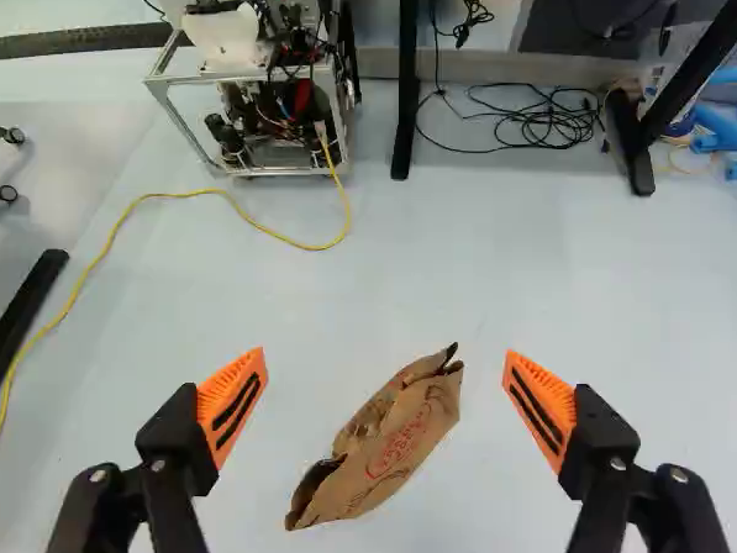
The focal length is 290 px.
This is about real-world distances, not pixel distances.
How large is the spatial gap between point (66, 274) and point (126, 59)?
138.6 centimetres

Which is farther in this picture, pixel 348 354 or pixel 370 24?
pixel 370 24

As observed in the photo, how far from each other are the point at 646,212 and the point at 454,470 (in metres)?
1.069

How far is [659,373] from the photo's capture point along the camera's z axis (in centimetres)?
73.8

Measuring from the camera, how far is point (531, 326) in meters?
0.835

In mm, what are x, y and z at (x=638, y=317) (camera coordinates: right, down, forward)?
(802, 122, 812)

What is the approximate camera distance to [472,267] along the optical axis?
94.1cm

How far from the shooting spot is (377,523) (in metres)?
0.656

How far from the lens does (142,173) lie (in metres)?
1.276

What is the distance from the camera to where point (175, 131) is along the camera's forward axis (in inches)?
54.44

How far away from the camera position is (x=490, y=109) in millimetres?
1272

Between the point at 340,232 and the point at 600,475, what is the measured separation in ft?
3.271

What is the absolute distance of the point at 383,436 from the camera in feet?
1.610

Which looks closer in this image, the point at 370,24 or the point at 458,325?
the point at 458,325

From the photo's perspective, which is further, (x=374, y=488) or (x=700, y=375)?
(x=700, y=375)

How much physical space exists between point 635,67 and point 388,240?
121.1 centimetres

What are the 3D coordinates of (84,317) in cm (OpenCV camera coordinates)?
(-91.3, 13.5, 98.4)

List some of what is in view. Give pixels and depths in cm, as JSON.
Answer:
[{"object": "bag", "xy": [405, 447], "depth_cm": 61.4}]
